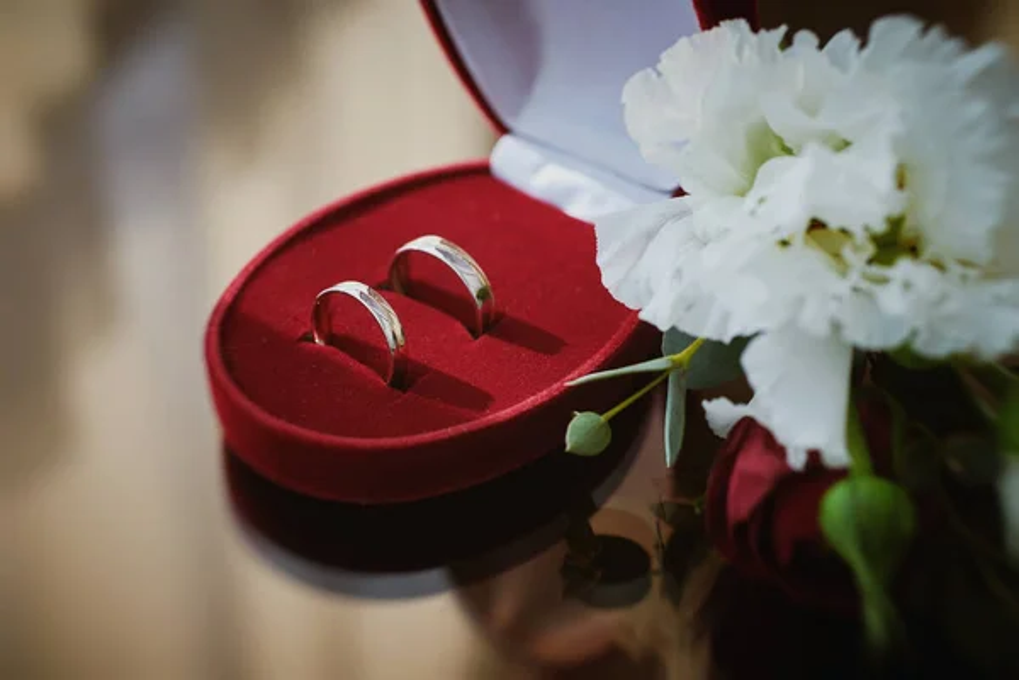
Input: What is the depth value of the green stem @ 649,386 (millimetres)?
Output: 293 mm
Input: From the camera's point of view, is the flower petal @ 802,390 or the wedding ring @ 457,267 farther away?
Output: The wedding ring
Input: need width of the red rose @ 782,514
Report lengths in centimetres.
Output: 3.0 cm
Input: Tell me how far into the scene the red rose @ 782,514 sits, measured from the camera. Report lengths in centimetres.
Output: 27.3 cm
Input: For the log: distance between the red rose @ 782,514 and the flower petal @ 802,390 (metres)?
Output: 0.024 m
